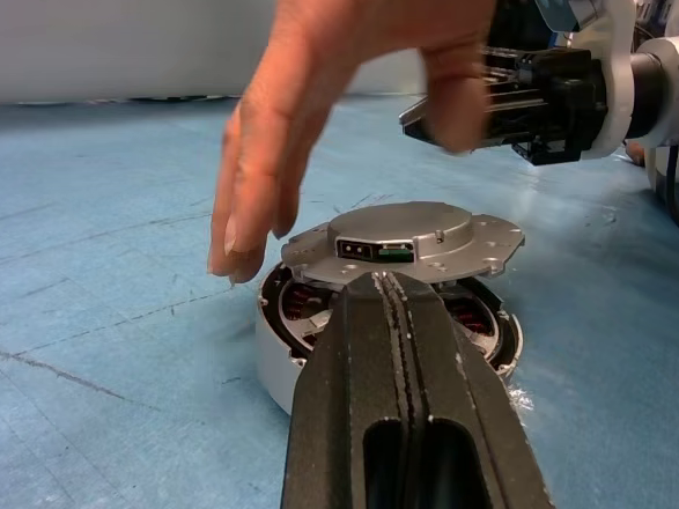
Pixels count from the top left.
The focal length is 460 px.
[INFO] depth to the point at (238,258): 16 centimeters
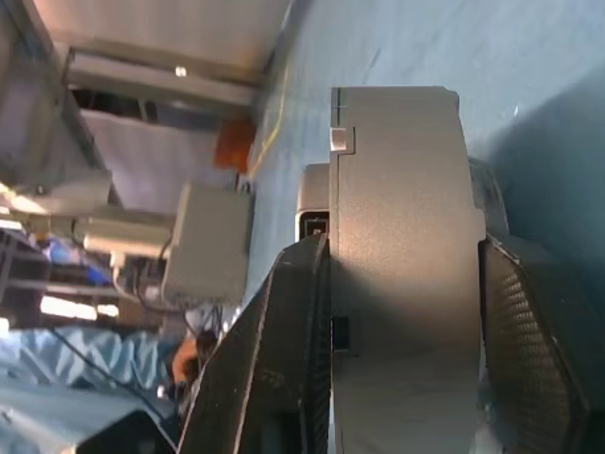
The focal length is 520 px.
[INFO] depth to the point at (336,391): 9 centimeters
